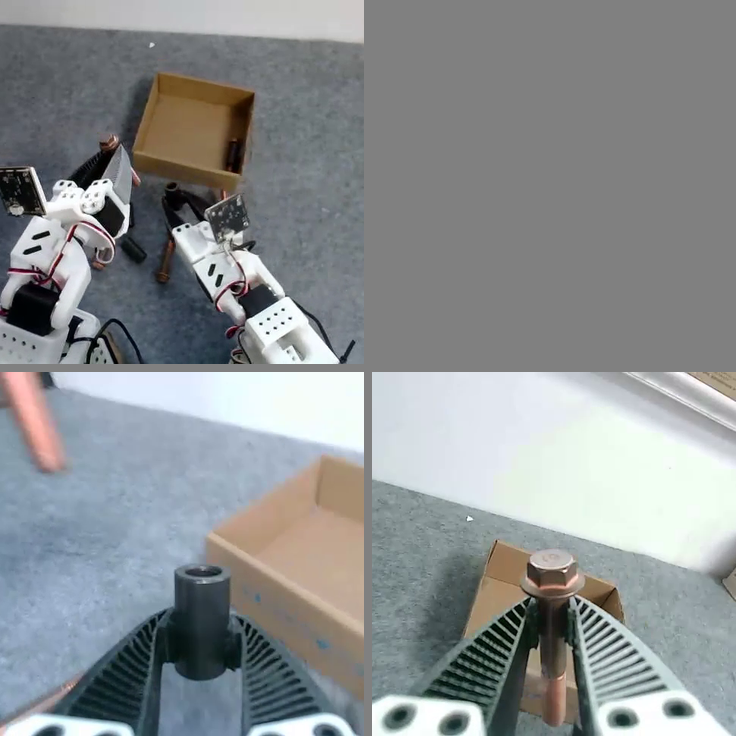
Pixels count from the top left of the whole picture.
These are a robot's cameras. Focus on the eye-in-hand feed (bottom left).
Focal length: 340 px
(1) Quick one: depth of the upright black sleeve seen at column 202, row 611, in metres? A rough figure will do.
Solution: Roughly 0.11 metres from the viewpoint.
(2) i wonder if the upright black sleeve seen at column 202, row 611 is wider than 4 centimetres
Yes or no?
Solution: No.
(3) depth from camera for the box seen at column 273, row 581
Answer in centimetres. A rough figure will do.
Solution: The depth is 19 centimetres.
